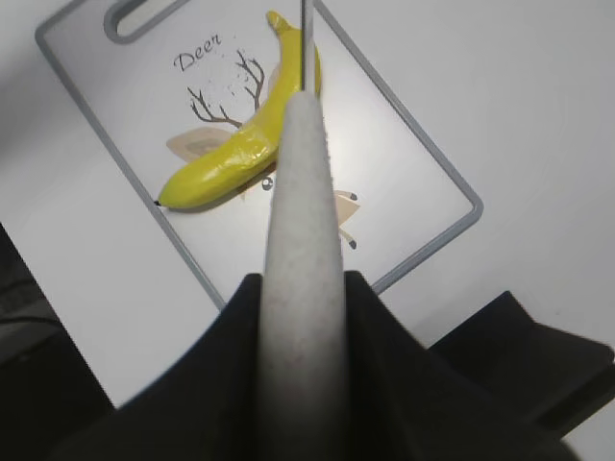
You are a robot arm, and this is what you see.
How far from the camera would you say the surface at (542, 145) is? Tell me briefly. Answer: The depth at the surface at (542, 145) is 37.4 cm.
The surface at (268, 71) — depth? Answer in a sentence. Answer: In this image, the depth of the surface at (268, 71) is roughly 39.8 cm.
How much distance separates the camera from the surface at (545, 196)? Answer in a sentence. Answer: Seen from the camera, the surface at (545, 196) lies at a depth of 37.1 cm.
